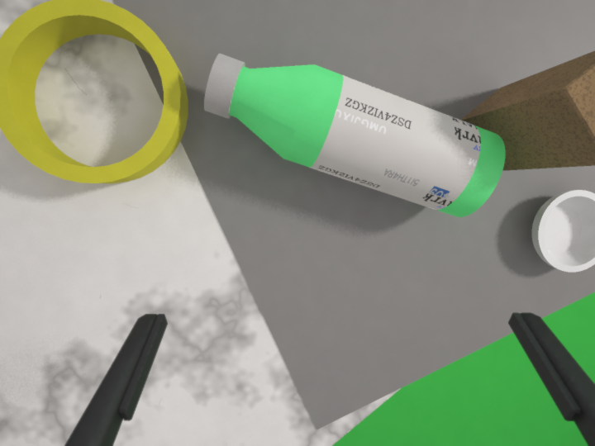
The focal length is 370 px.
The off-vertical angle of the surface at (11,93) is 1 degree.
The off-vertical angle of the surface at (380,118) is 77 degrees.
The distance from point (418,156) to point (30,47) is 20.8 cm.
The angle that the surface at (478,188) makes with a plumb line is 66 degrees.
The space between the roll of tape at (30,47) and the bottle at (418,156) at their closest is 1.3 cm.
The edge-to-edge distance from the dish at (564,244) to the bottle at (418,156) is 6.2 cm.
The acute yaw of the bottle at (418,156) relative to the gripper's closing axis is 18 degrees.
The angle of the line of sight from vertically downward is 9 degrees.
